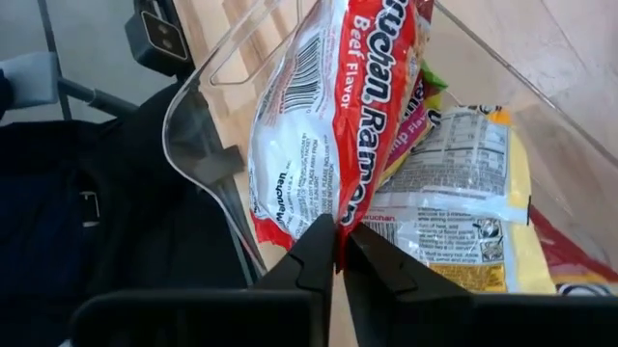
(1) I want to know how far the spot at pixel (x=57, y=292) is from the container at (x=193, y=115).
Solution: 0.477m.
(2) Which is the more faraway one, the spot at pixel (x=564, y=22) or the spot at pixel (x=23, y=106)?
Solution: The spot at pixel (x=23, y=106).
(3) Need to know the nearer one: the container at (x=193, y=115) or the red beef-flavour ramen packet at (x=319, y=125).
Solution: The red beef-flavour ramen packet.
